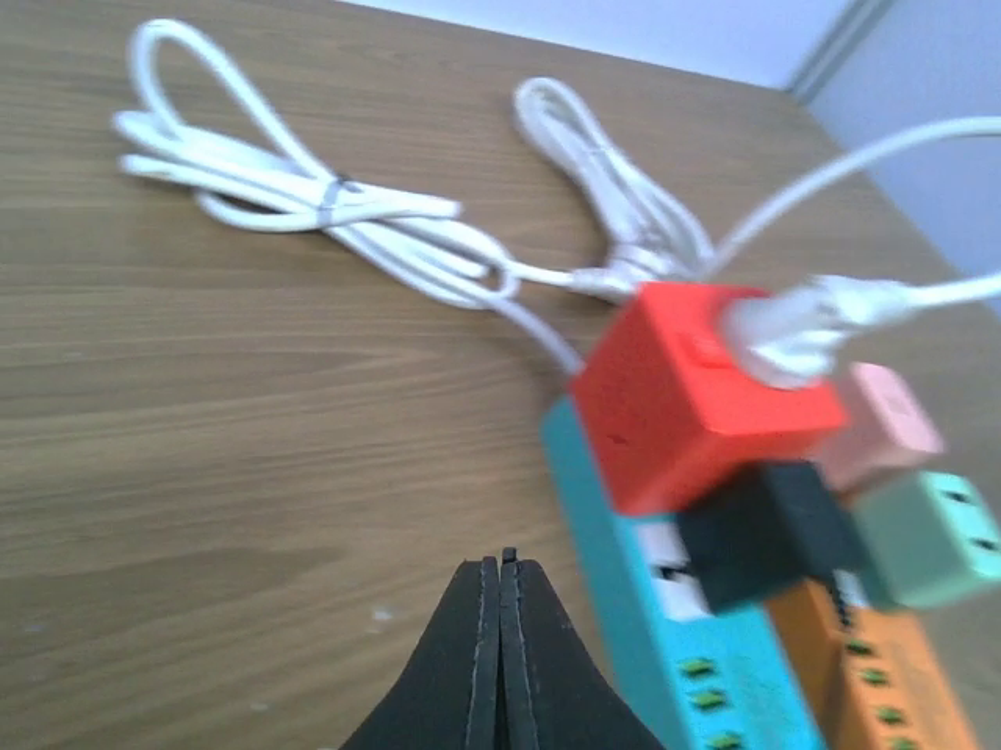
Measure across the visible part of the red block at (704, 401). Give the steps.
Real size ~ 6.4 cm
Opposite edges: (653, 283), (733, 468)
Size in the image = sqrt((733 - 653)**2 + (468 - 283)**2) = 202 px
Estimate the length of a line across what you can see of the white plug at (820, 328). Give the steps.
Real size ~ 5.9 cm
Opposite edges: (734, 355), (915, 299)
Size in the image = sqrt((915 - 734)**2 + (355 - 299)**2) = 189 px
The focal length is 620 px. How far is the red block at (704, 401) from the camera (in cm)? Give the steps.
Distance = focal length * real size / size in the image = 620 * 6.4 / 202 = 19.6 cm
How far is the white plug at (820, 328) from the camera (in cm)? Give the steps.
Distance = focal length * real size / size in the image = 620 * 5.9 / 189 = 19.4 cm
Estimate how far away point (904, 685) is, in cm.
21.9
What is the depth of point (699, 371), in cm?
18.5
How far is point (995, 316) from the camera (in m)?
0.518
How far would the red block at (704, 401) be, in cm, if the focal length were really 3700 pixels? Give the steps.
Distance = focal length * real size / size in the image = 3700 * 6.4 / 202 = 117.2 cm
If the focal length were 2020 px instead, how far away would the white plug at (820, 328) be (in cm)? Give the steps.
Distance = focal length * real size / size in the image = 2020 * 5.9 / 189 = 63.1 cm
